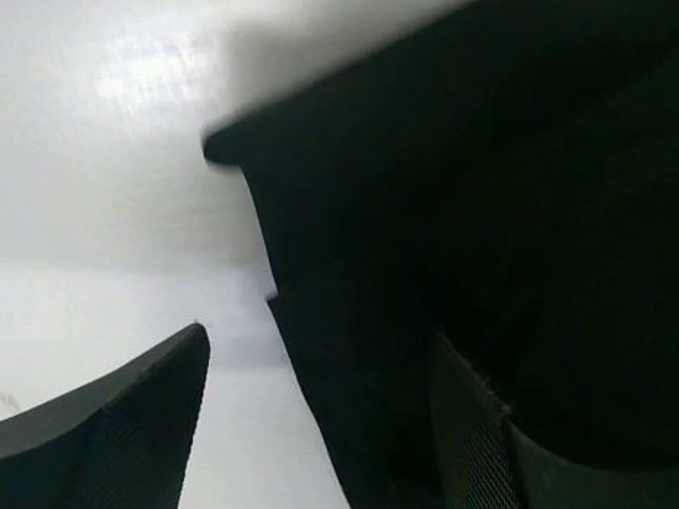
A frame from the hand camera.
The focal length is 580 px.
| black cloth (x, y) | <352, 251> |
